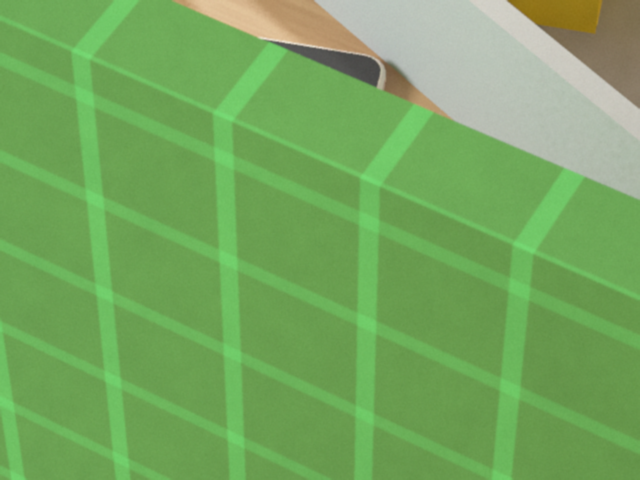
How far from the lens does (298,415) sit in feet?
1.832

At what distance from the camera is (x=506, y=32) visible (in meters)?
1.068

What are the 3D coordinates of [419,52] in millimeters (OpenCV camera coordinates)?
(41, -76, 1131)

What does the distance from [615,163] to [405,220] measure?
573 millimetres

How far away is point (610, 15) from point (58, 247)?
642 mm

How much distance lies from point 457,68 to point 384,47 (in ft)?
0.163

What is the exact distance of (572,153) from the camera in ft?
3.533

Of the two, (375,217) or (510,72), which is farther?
(510,72)

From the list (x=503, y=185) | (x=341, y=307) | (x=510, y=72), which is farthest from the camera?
(x=510, y=72)

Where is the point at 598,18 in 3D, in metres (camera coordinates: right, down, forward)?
(0.117, -0.093, 1.168)

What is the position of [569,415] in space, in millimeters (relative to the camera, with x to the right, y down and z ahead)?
(46, 32, 508)

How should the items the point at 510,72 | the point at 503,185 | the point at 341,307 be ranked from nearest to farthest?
the point at 503,185 < the point at 341,307 < the point at 510,72

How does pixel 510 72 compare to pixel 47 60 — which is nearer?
pixel 47 60

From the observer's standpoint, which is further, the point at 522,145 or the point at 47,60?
the point at 522,145

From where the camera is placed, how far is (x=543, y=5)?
1.156 m

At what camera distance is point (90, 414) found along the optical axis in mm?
604

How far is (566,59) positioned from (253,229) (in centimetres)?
55.4

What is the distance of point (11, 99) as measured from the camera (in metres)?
0.530

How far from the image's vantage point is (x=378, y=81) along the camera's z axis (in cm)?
114.1

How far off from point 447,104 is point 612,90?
10.5cm

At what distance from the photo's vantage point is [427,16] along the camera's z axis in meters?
1.110

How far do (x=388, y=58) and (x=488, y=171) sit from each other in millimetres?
667

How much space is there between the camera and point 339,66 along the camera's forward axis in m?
1.146
